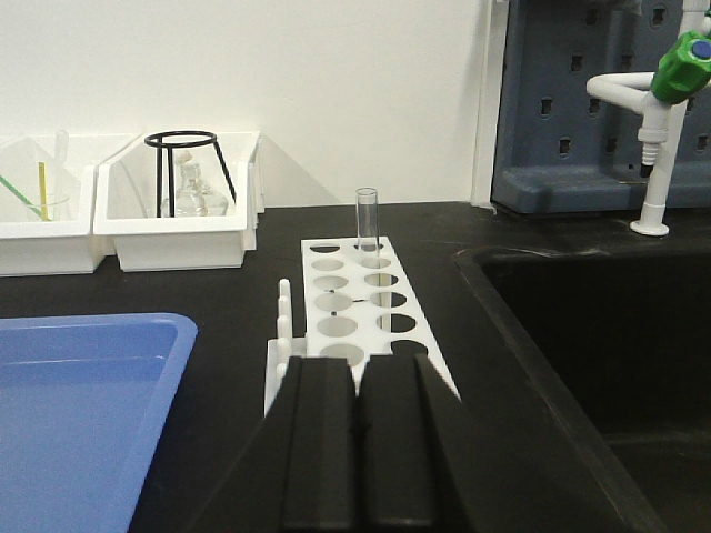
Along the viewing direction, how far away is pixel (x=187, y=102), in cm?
74.7 centimetres
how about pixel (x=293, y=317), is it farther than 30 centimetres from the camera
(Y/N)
Y
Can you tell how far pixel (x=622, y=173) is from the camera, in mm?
778 millimetres
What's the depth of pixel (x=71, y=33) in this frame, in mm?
702 millimetres
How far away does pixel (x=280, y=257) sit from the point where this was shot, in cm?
64.3 centimetres
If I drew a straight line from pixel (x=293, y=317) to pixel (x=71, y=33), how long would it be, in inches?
19.3 inches
